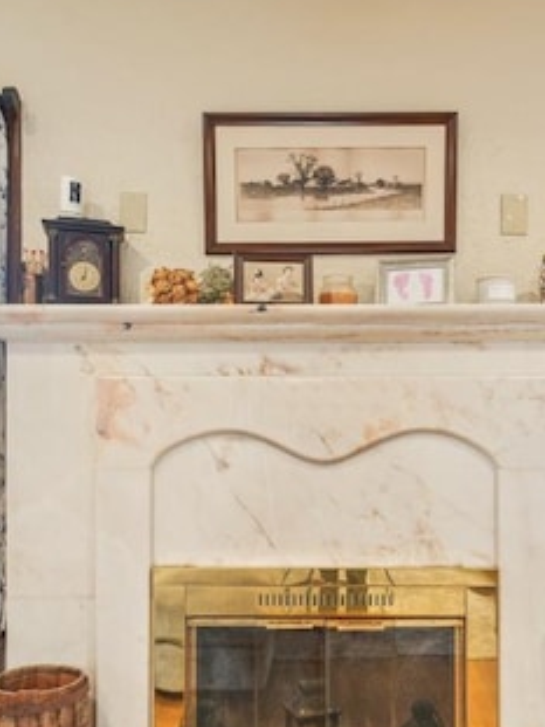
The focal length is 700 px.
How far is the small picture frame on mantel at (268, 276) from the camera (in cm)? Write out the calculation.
Edges: (233, 278), (313, 278)
True span ≈ 25.2 cm
Span in the image = 313 − 233 = 80 px
Distance from the camera = focal length × true span / span in the image = 700 × 25.2 / 80 = 220.5 cm
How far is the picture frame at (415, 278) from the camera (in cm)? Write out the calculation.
Edges: (378, 280), (451, 280)
True span ≈ 22.2 cm
Span in the image = 451 − 378 = 73 px
Distance from the camera = focal length × true span / span in the image = 700 × 22.2 / 73 = 212.9 cm
